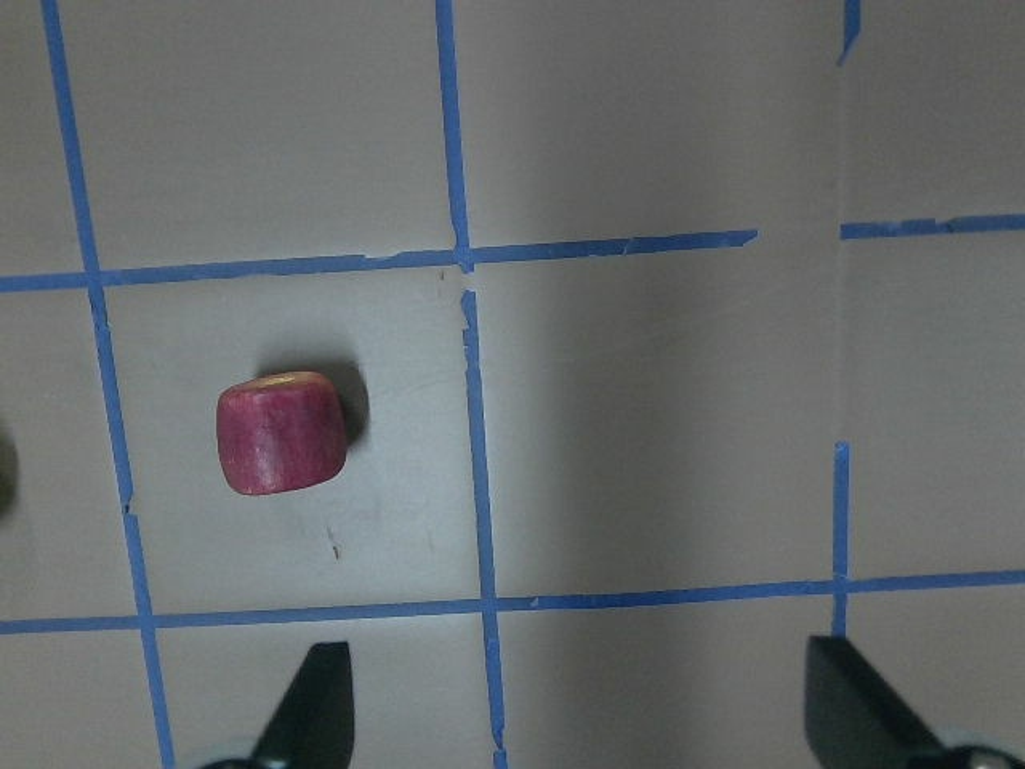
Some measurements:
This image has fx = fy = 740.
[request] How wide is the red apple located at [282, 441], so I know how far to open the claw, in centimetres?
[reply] My estimate is 7.1 centimetres.
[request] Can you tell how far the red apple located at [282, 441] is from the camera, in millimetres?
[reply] 423 millimetres, roughly.
